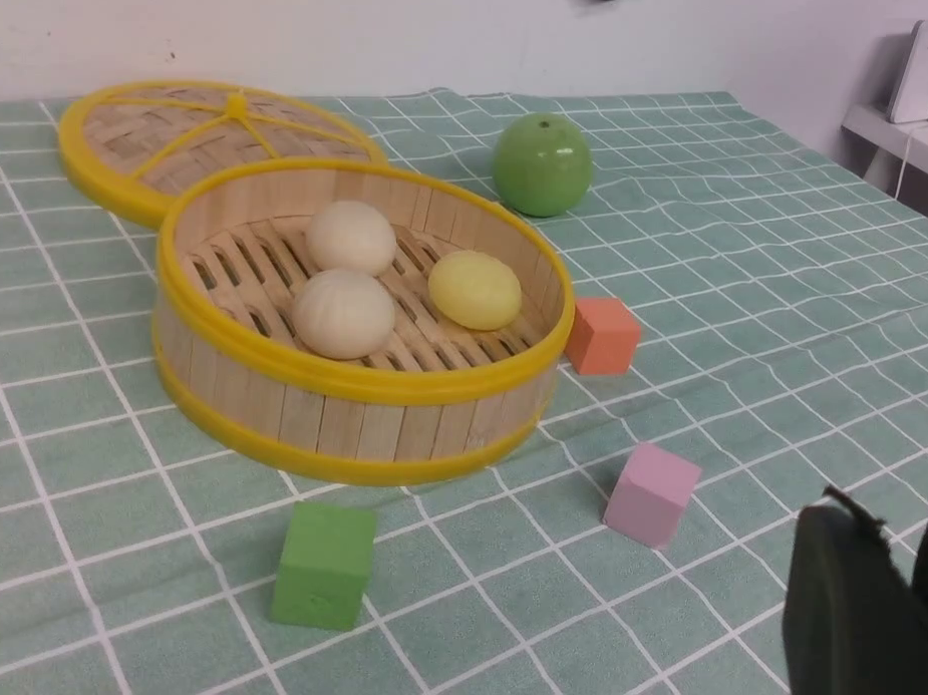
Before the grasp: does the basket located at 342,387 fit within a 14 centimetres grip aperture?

Nope.

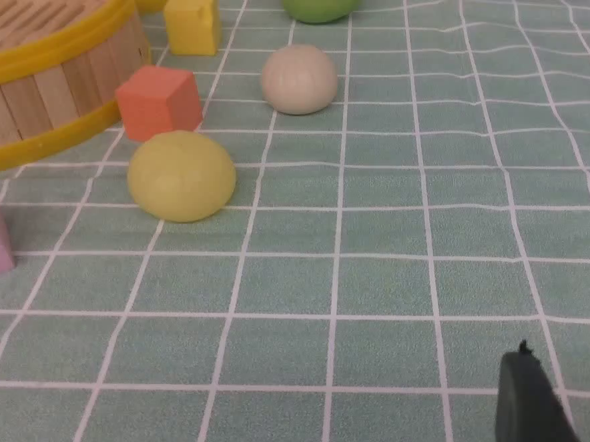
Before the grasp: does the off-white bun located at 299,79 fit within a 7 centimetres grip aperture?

Yep.

